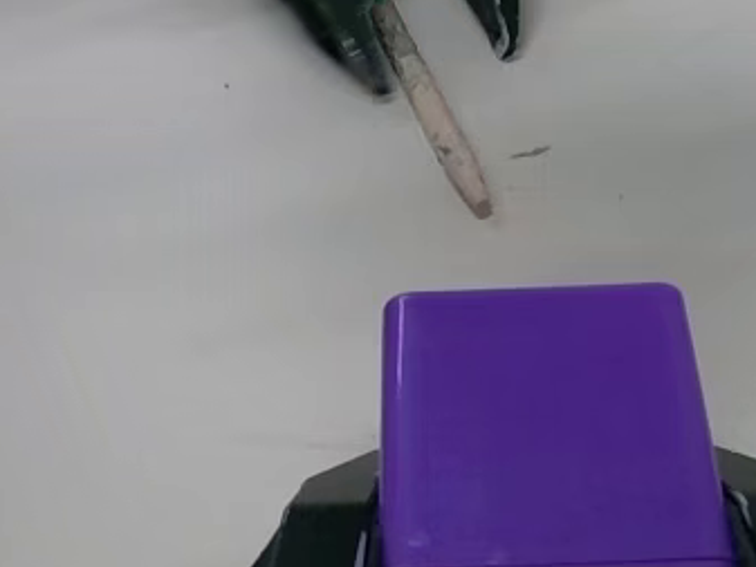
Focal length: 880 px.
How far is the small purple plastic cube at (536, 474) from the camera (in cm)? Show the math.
Actual size ~ 2.9 cm
Edge pixels: (381, 481), (717, 467)
Apparent size = sqrt((717 - 381)**2 + (481 - 467)**2) = 336 px
Distance = focal length * actual size / apparent size = 880 * 2.9 / 336 = 7.6 cm
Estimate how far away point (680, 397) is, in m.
0.078
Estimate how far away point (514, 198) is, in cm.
13.1
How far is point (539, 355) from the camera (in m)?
0.080
